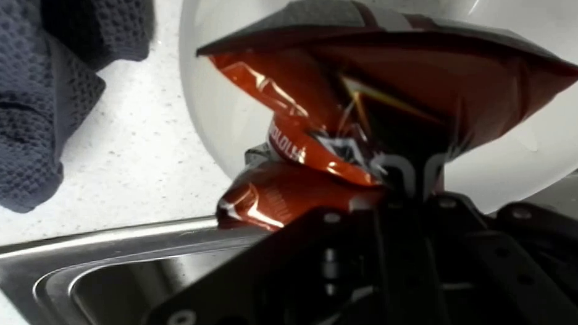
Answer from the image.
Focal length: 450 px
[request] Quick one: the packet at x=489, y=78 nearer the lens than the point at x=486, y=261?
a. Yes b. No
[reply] b. No
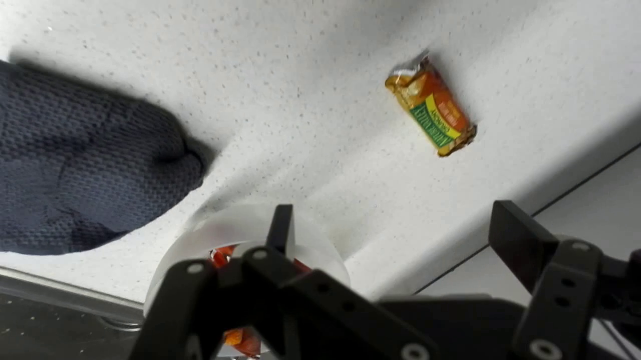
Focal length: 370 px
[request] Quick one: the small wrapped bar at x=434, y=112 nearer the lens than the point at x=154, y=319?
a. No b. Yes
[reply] a. No
